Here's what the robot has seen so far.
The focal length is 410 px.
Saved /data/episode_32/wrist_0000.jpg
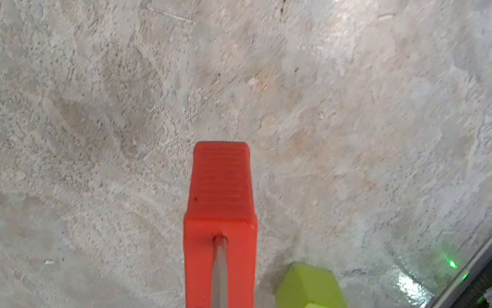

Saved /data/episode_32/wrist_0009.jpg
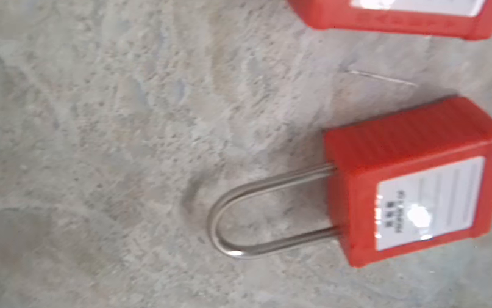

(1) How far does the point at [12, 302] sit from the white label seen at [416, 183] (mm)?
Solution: 142 mm
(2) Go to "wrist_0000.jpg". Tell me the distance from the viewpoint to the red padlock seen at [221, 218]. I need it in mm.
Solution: 111 mm
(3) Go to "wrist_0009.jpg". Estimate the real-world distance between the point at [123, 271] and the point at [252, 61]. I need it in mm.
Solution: 87 mm
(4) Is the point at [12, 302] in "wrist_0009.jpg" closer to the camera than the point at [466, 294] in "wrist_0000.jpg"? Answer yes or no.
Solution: yes
